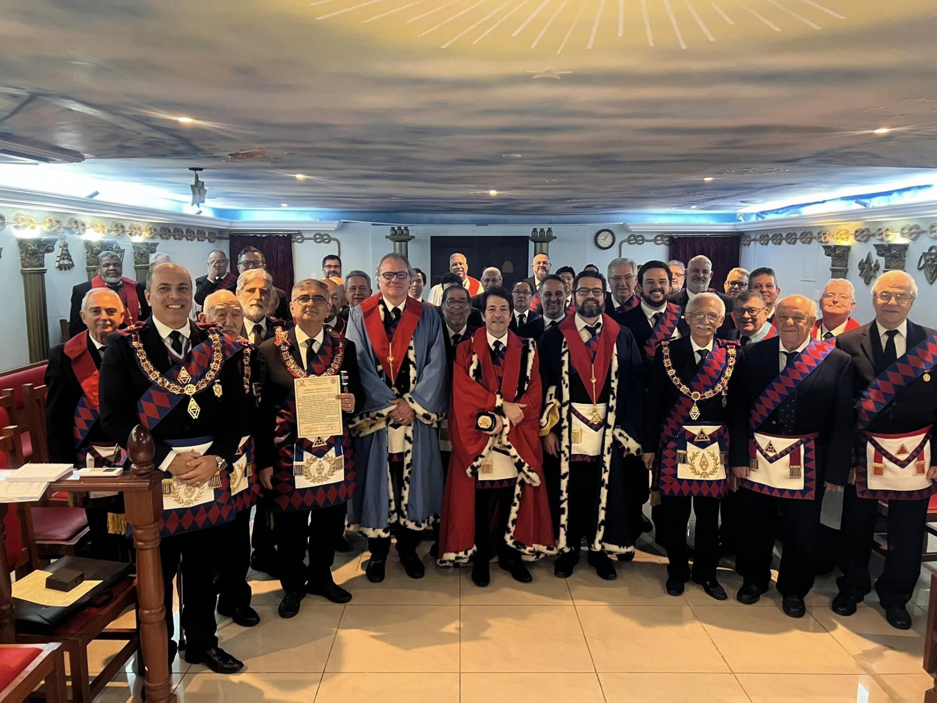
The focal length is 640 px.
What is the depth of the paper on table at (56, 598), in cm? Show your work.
Endpoints: (11, 594), (102, 580)
Physical size ≈ 30.0 cm
Size in the image = √((102 − 11)² + (594 − 580)²) = 92 px
Distance from the camera = focal length × physical size ÷ size in the image = 640 × 30.0 ÷ 92 = 208.7 cm
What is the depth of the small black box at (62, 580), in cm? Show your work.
Endpoints: (47, 577), (81, 582)
Physical size ≈ 11.7 cm
Size in the image = √((81 − 47)² + (582 − 577)²) = 34 px
Distance from the camera = focal length × physical size ÷ size in the image = 640 × 11.7 ÷ 34 = 220.2 cm
